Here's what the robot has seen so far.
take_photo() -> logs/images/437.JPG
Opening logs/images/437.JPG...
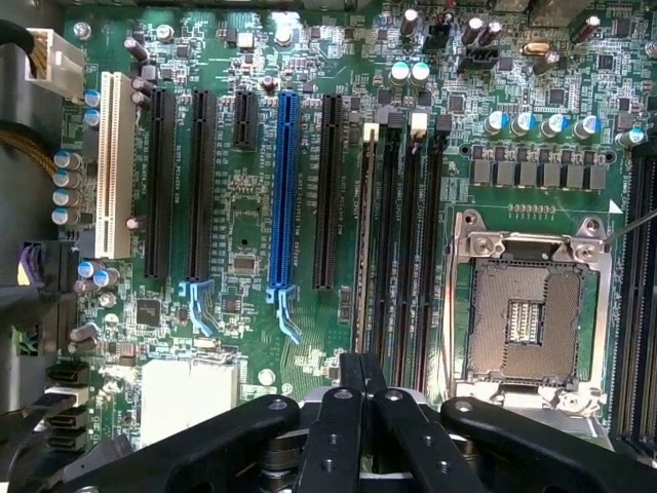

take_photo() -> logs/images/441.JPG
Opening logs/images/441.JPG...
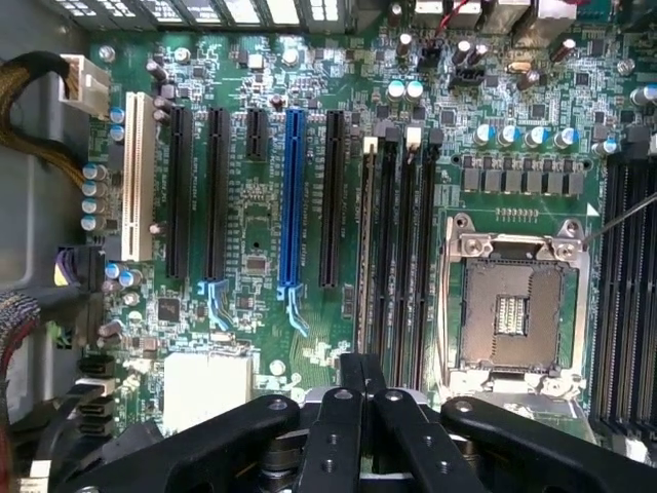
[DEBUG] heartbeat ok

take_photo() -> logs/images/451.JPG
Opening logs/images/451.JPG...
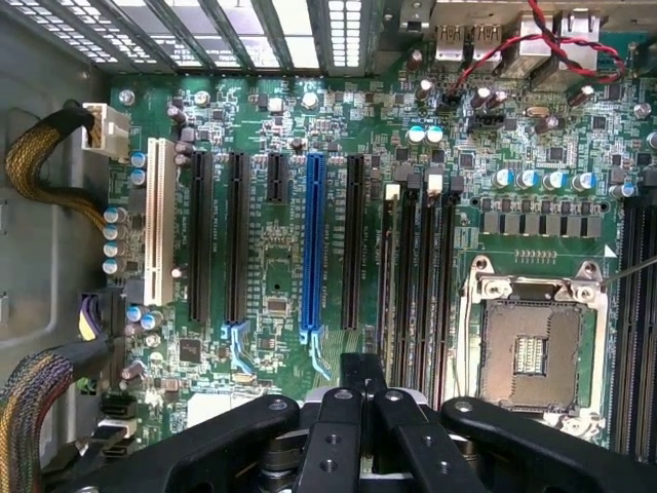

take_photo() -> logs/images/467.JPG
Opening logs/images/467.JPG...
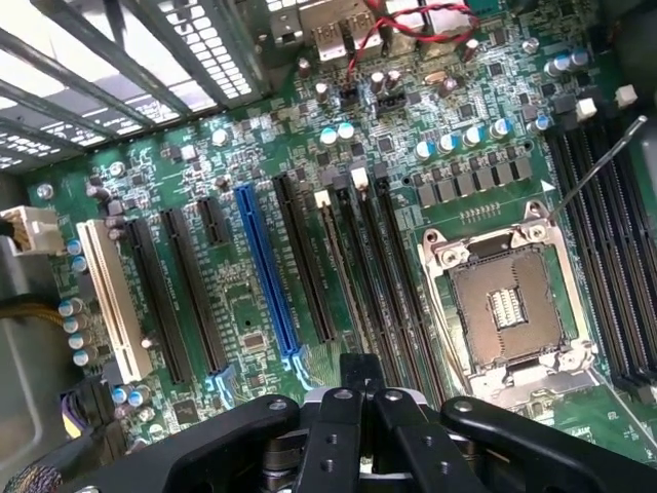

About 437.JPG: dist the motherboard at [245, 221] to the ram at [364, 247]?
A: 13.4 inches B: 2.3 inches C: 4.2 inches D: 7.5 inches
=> B
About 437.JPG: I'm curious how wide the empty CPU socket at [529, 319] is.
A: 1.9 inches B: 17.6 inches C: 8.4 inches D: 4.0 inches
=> A
